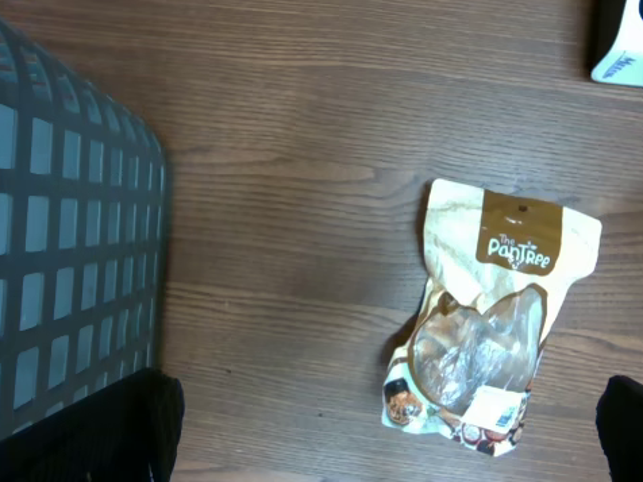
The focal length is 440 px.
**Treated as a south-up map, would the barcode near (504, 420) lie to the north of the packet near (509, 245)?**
yes

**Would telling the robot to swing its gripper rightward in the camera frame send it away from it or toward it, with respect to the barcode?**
toward it

